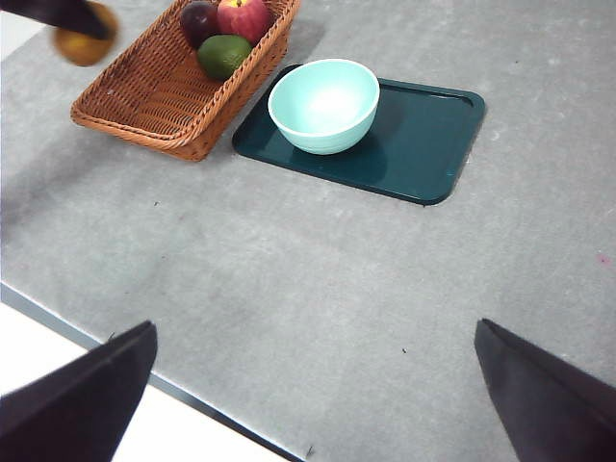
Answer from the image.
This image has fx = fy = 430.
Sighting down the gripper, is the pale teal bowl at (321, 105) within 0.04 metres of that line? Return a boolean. true
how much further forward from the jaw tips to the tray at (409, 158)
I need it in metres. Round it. ~0.36 metres
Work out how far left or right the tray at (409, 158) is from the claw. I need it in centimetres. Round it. right 10 centimetres
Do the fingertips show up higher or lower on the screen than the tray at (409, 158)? lower
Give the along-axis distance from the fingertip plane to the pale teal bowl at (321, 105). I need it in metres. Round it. ~0.42 metres
